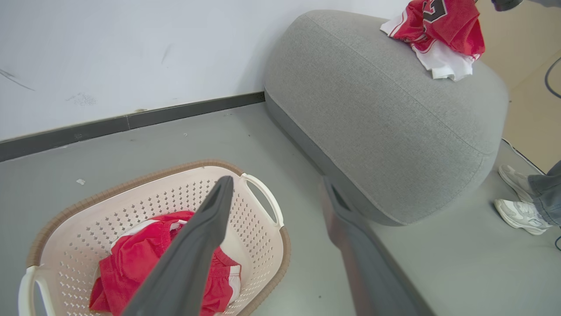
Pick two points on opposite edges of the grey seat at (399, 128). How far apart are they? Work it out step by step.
Physical span: about 55.5 cm
Opposite edges: (265, 70), (490, 169)
Apparent span = sqrt((490 - 265)^2 + (169 - 70)^2) = 246 px
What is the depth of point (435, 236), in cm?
67.0
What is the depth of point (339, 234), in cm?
7.8
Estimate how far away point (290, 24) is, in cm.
58.8
